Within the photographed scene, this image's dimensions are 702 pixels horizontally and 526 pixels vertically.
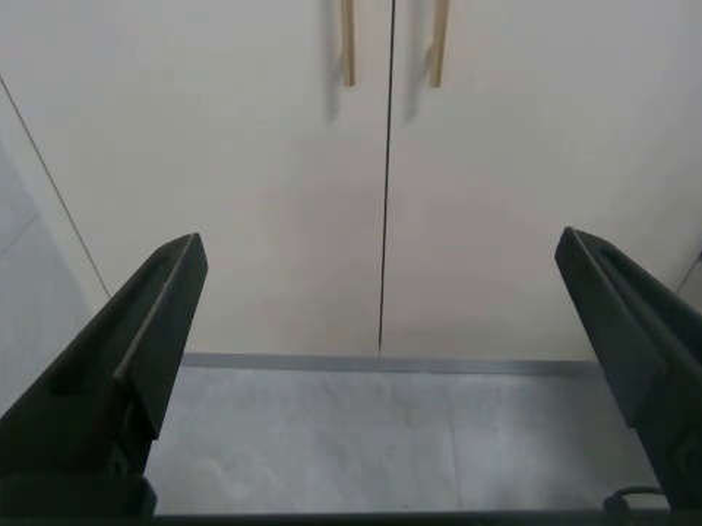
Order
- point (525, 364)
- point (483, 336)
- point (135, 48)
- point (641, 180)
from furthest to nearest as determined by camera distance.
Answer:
point (525, 364) > point (483, 336) > point (641, 180) > point (135, 48)

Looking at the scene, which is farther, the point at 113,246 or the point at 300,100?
the point at 113,246

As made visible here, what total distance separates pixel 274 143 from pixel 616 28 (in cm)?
33.5

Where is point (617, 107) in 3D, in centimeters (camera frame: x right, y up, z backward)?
(26.2, 15.3, -46.7)

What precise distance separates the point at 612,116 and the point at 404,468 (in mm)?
556

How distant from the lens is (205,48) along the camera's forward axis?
1.435 ft

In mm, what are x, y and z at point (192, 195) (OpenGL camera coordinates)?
(-185, 79, -551)

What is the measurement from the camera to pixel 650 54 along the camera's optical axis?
433 millimetres

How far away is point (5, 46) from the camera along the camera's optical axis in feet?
1.447

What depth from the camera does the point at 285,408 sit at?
81.3 centimetres

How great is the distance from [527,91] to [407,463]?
557 millimetres

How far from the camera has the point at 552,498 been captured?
2.270ft

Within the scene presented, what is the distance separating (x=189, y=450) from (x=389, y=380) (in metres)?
0.354

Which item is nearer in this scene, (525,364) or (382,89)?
(382,89)

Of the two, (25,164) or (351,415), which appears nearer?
(25,164)

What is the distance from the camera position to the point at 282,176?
52.9 centimetres

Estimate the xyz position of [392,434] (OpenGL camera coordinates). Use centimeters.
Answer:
(6.7, -28.0, -77.3)

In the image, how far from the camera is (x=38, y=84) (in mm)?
465

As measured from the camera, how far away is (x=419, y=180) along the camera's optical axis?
530mm

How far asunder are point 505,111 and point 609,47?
101 mm

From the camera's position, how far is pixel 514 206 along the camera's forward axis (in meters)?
0.551

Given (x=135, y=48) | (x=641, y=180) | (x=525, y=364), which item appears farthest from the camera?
(x=525, y=364)

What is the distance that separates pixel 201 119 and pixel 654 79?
0.441 metres
